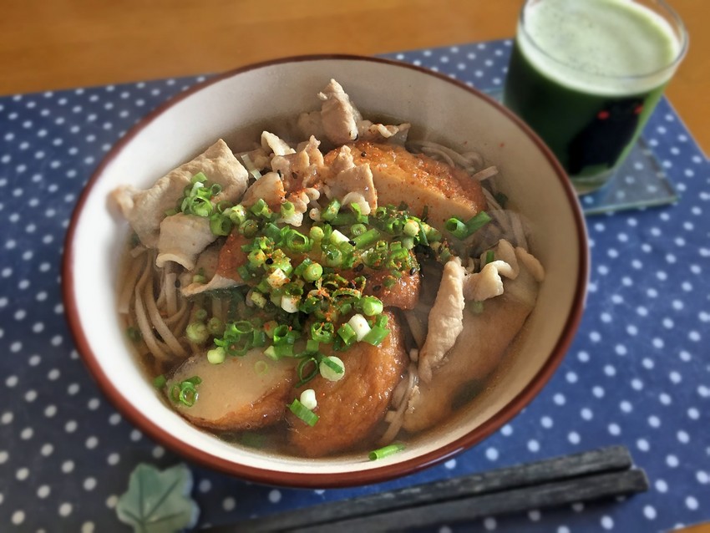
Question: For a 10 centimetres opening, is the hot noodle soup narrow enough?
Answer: no

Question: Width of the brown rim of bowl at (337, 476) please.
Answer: 16 centimetres

